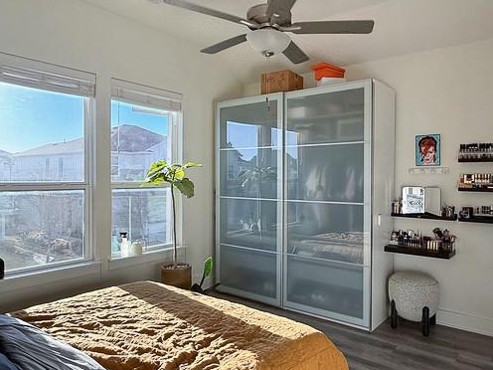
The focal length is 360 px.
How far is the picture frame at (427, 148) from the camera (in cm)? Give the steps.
Opposite edges: (428, 134), (428, 166)
Actual size ≈ 31.9 cm
Size in pixels = 166 - 134 = 32 px
Depth = focal length * actual size / size in pixels = 360 * 31.9 / 32 = 358.9 cm
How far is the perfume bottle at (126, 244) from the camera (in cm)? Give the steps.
Opposite edges: (124, 231), (125, 257)
Actual size ≈ 24.4 cm
Size in pixels = sqrt((125 - 124)^2 + (257 - 231)^2) = 26 px
Depth = focal length * actual size / size in pixels = 360 * 24.4 / 26 = 337.8 cm
